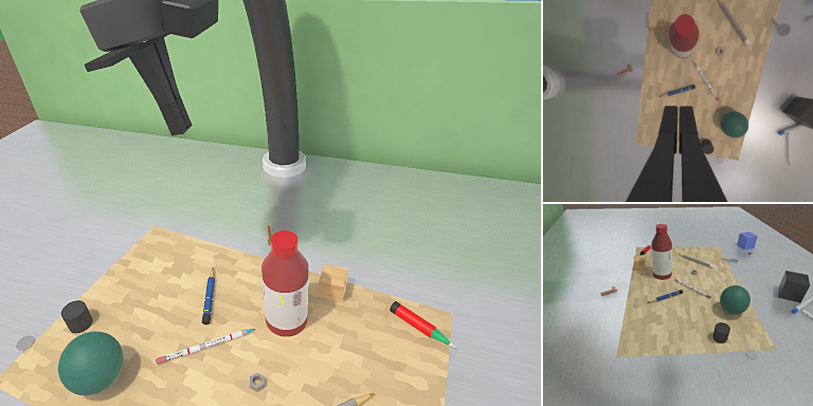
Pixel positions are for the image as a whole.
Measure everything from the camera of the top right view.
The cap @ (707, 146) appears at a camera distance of 34.8 cm.
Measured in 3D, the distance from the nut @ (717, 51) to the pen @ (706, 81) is 7.8 cm.
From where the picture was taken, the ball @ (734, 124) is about 30.2 cm away.
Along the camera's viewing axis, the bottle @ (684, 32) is 19.7 cm out.
